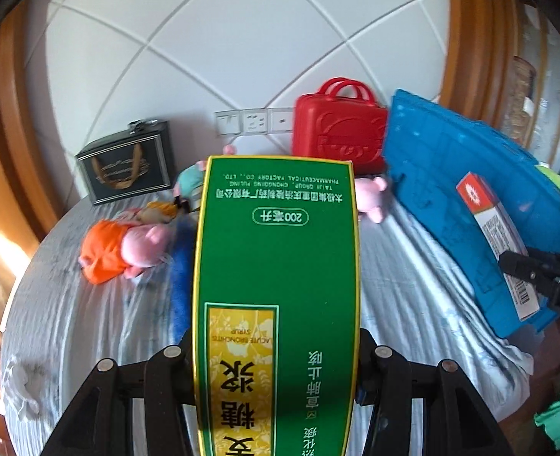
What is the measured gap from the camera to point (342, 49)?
572 mm

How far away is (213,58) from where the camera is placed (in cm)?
51.8

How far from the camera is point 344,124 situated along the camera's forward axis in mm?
576

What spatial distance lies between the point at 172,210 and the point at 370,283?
451mm

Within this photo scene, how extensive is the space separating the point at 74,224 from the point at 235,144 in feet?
1.85

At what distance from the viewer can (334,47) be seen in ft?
1.86

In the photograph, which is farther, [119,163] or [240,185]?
[119,163]

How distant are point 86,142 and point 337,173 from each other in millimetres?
819

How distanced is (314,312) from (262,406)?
3.5 centimetres

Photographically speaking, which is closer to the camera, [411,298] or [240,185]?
[240,185]

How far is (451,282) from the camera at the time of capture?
372 mm

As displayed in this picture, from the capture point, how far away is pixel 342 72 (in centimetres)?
62.8

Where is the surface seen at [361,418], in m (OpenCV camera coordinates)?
(0.109, 0.244, 0.219)

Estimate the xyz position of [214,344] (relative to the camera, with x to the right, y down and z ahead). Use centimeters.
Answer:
(-2.0, 3.5, 6.3)

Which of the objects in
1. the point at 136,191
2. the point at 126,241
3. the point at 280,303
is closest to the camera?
the point at 280,303

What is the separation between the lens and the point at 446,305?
340mm

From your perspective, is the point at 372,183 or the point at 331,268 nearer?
the point at 331,268

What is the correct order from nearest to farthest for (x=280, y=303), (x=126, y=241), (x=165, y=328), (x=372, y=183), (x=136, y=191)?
1. (x=280, y=303)
2. (x=165, y=328)
3. (x=126, y=241)
4. (x=372, y=183)
5. (x=136, y=191)

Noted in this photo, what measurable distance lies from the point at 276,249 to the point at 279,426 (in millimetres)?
58

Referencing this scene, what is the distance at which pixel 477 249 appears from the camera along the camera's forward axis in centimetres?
30.3

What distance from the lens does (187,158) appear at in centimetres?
68.8

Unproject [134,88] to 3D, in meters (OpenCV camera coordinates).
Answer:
(-0.410, -0.412, 0.494)

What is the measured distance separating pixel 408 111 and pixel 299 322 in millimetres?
551
